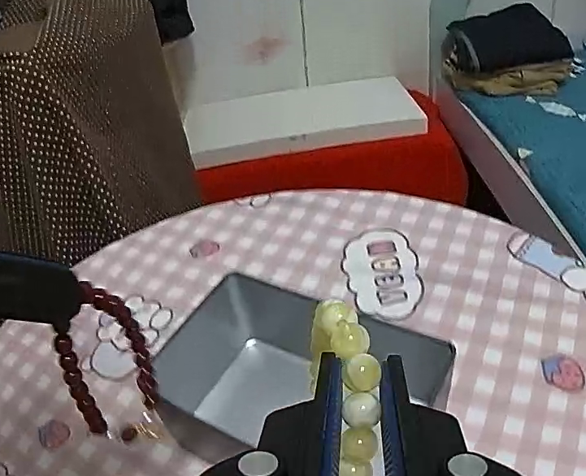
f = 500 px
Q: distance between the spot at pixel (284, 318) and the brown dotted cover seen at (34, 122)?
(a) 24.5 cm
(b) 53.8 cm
(b) 53.8 cm

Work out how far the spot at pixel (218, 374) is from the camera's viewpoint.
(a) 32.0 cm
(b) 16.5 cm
(a) 32.0 cm

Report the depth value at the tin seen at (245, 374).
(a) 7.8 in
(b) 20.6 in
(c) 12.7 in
(c) 12.7 in

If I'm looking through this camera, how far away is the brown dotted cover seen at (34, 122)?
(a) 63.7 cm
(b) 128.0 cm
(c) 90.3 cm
(a) 63.7 cm

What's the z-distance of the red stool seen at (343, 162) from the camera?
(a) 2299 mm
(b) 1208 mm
(b) 1208 mm

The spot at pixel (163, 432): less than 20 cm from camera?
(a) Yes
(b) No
(b) No

